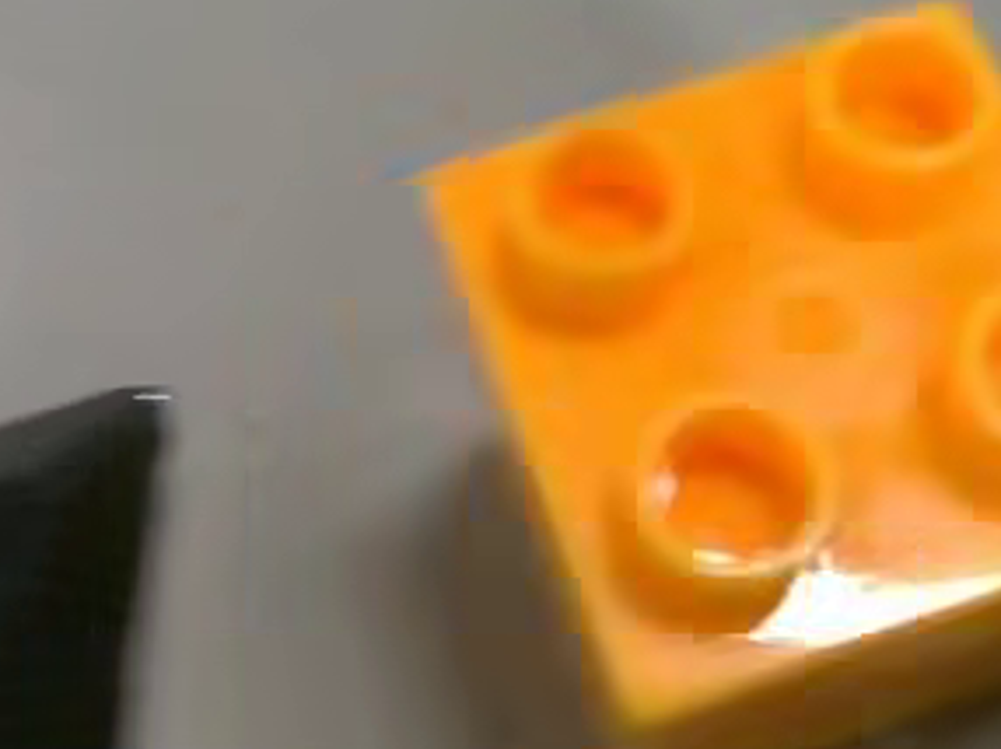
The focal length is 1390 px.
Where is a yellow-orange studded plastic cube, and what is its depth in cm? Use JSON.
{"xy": [862, 425], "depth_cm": 7.8}
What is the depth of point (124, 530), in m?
0.090
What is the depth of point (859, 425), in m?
0.078
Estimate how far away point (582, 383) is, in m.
0.080
